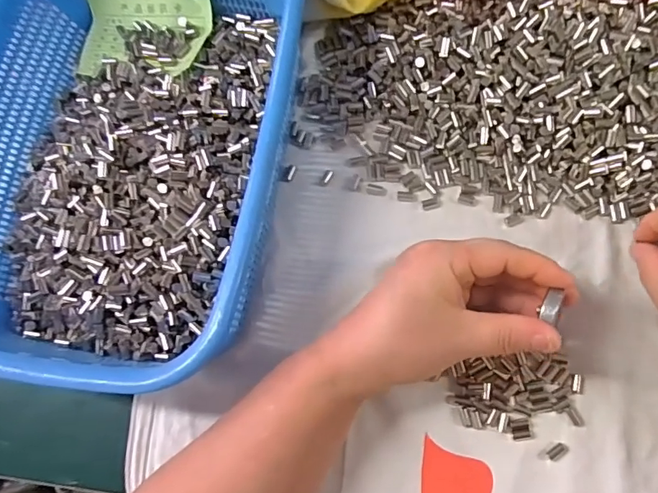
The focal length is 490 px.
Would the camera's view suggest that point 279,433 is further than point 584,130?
No

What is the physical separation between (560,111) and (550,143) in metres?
0.02

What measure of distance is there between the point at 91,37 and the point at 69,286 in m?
0.20

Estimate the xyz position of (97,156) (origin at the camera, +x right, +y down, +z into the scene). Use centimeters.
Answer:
(-14.4, -5.5, 33.8)

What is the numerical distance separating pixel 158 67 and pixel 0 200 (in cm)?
13.7

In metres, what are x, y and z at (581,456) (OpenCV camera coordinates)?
(0.146, 0.121, 0.255)

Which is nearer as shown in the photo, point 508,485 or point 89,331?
point 508,485

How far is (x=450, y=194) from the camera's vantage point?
0.32 m

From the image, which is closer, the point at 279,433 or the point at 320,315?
the point at 279,433

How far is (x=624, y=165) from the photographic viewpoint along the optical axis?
288 millimetres

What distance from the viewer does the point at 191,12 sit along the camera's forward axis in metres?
0.38

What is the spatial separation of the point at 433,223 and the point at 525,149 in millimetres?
76

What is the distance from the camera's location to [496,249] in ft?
0.79

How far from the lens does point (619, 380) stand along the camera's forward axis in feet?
0.86

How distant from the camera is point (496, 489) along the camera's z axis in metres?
0.26

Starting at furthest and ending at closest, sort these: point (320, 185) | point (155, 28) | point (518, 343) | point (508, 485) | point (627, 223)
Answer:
point (155, 28)
point (320, 185)
point (627, 223)
point (508, 485)
point (518, 343)

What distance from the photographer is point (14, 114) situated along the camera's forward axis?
0.36m

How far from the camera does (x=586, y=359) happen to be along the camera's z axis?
27.0cm

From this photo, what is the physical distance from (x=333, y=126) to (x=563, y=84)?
0.509ft

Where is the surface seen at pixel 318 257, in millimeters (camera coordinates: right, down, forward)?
(-5, 9, 324)

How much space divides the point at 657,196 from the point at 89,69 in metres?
0.40

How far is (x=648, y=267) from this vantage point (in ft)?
0.85

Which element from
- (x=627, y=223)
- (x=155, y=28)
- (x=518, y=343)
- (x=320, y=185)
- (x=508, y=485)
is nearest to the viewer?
(x=518, y=343)
